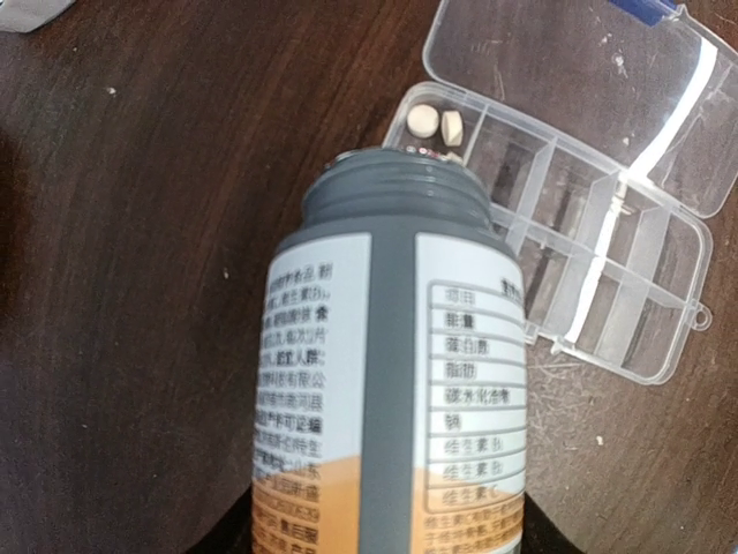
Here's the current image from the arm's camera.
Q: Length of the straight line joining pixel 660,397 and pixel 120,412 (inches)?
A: Roughly 9.3 in.
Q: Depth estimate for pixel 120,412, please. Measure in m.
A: Roughly 0.143 m.
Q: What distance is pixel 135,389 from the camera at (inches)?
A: Roughly 5.6 in.
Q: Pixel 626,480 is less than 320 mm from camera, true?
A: Yes.
